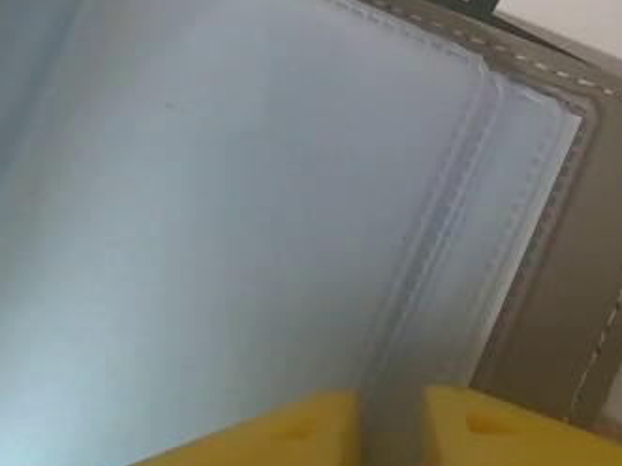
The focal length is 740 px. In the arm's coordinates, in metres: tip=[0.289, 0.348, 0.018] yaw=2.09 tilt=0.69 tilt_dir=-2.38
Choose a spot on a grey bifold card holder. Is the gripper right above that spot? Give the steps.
Grey bifold card holder: pixel (126, 185)
Going straight down, the gripper lands at: (394, 426)
Offset right in the picture ~ -0.036 m
Offset up in the picture ~ 0.032 m
Picture right, in the arm's axes = (cos(yaw), sin(yaw)) = (cos(2.09), sin(2.09)) = (-0.496, 0.868)
Picture up, in the arm's axes = (-sin(yaw), cos(yaw)) = (-0.868, -0.496)
Move = offset right * picture right + offset up * picture up = -0.036 * (-0.496, 0.868) + 0.032 * (-0.868, -0.496) = (-0.010, -0.047) m
New position = tip + move = (0.289, 0.348) + (-0.010, -0.047) = (0.279, 0.301) m
Length of the move = sqrt((-0.010)**2 + (-0.047)**2) = 0.048 m
Lined up (within 0.02 m)? 0.048 >= 0.02, so no
